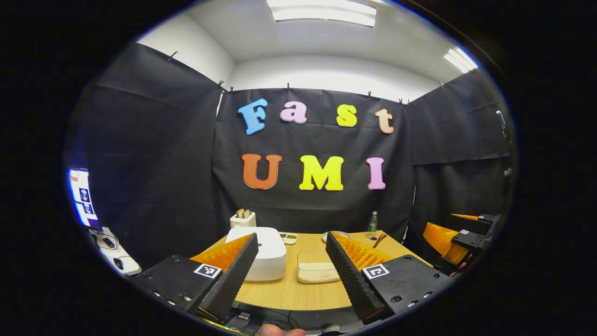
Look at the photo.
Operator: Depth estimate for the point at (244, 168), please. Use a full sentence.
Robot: The point at (244, 168) has a depth from the camera of 1.085 meters.
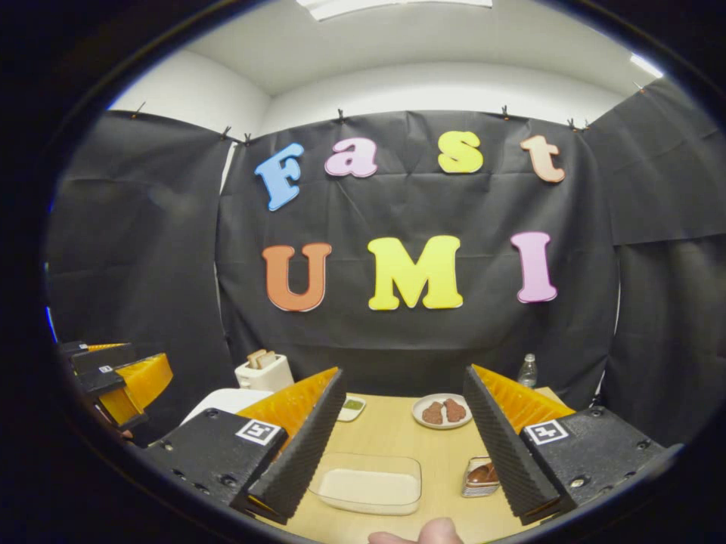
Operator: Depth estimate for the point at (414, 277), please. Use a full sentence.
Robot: The point at (414, 277) has a depth from the camera of 0.887 meters.
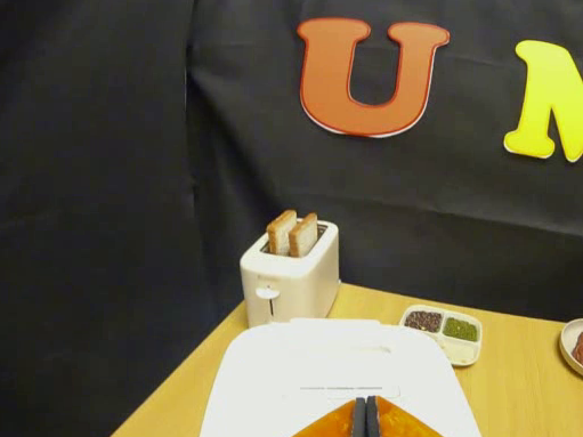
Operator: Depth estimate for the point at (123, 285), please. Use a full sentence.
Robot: The point at (123, 285) has a depth from the camera of 0.739 meters.
